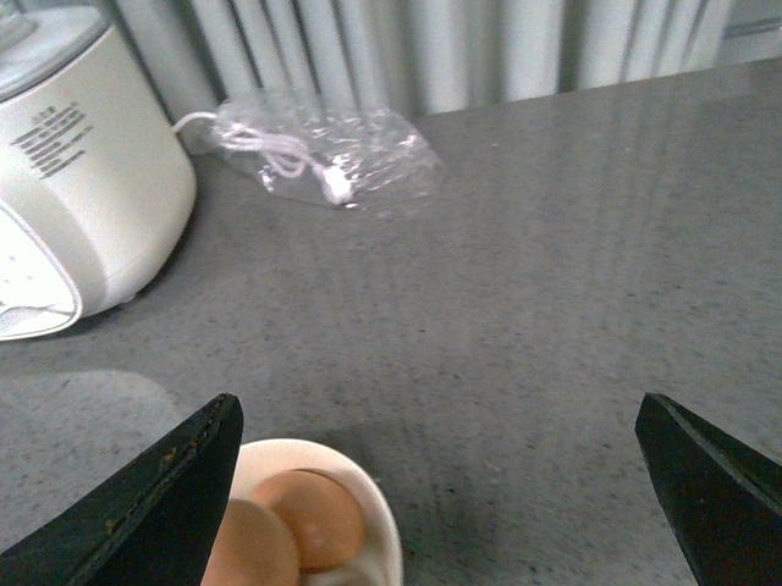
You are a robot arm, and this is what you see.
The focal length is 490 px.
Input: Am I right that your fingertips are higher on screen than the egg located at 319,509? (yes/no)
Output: yes
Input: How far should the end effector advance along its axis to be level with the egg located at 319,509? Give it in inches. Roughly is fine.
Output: roughly 2 in
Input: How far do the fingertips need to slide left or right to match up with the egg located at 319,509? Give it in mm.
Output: left 39 mm
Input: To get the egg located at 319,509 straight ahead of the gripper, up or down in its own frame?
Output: down
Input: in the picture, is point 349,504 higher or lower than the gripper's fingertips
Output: lower
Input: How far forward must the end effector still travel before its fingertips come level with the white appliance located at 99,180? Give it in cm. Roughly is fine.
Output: roughly 23 cm
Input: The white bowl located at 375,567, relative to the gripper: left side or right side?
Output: left
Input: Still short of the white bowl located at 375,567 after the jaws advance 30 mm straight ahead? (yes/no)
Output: yes
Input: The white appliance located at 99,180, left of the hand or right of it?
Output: left
